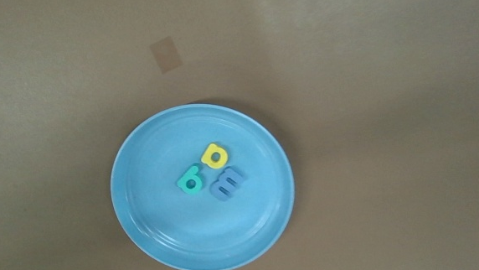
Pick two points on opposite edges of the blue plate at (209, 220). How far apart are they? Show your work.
True size ≈ 19.5 cm
Edges: (111, 188), (293, 188)
Size in the image = 293 - 111 = 182 px
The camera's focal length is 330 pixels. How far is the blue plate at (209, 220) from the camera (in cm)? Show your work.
Distance = focal length * true size / size in the image = 330 * 19.5 / 182 = 35.4 cm
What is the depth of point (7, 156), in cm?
36.5
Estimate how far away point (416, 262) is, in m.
0.402
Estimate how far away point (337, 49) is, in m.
0.321
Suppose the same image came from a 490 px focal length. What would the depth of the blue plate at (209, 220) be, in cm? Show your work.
Distance = focal length * true size / size in the image = 490 * 19.5 / 182 = 52.5 cm
